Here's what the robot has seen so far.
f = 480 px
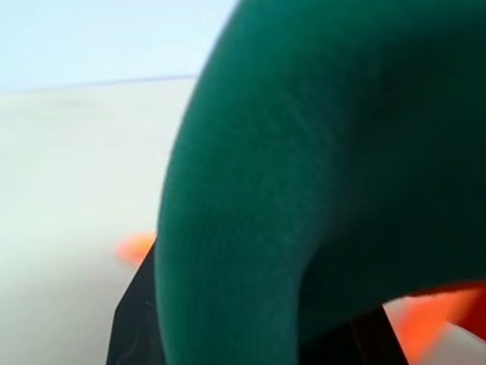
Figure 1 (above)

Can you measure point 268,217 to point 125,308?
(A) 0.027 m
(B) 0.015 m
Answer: A
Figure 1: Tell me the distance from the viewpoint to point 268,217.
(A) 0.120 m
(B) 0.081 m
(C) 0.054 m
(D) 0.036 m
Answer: C
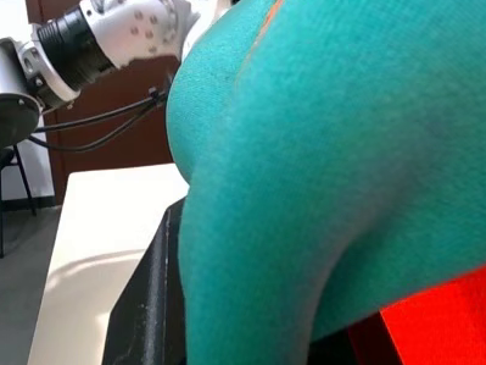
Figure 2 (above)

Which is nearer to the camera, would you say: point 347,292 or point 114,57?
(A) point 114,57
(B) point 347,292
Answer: B
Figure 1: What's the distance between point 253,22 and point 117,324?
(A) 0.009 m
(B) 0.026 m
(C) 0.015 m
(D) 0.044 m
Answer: D
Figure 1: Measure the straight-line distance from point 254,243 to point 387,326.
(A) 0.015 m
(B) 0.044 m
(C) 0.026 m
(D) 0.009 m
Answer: C
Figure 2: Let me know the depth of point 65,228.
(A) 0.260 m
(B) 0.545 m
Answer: B
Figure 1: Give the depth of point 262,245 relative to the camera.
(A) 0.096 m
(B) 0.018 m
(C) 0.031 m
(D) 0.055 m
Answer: D
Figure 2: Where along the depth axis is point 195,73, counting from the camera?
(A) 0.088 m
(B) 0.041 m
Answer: A
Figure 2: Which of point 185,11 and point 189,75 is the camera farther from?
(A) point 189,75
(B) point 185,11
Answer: B
